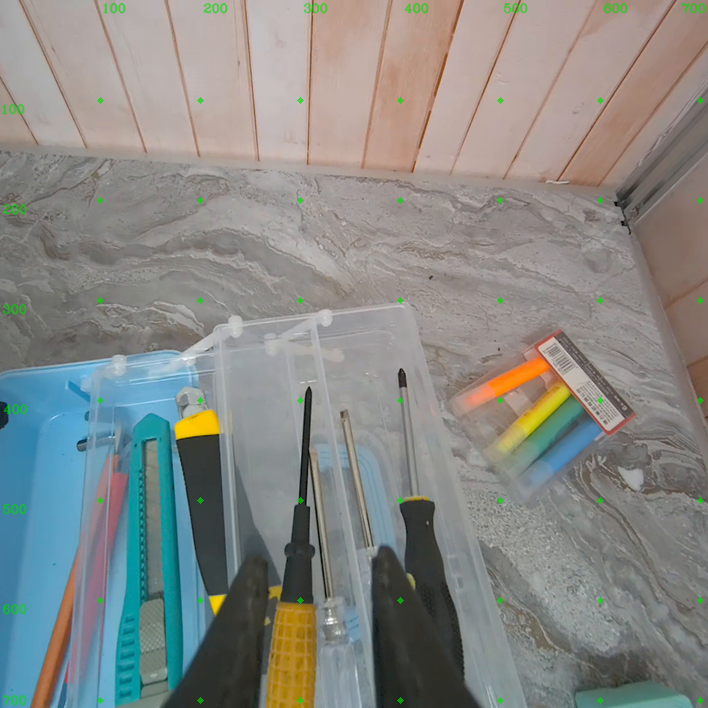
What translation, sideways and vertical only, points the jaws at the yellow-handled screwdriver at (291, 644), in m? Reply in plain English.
The offset is 0.007 meters to the left and 0.105 meters down.
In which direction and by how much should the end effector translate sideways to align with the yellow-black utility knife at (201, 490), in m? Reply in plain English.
It's 0.064 meters to the left.
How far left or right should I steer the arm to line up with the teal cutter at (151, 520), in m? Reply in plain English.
Just about 0.094 meters to the left.
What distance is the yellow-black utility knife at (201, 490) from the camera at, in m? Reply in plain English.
Roughly 0.241 meters.
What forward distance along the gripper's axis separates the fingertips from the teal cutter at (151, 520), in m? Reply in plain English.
About 0.110 meters, forward only.
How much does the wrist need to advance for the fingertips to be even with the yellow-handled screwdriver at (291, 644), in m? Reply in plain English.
0.042 meters more.
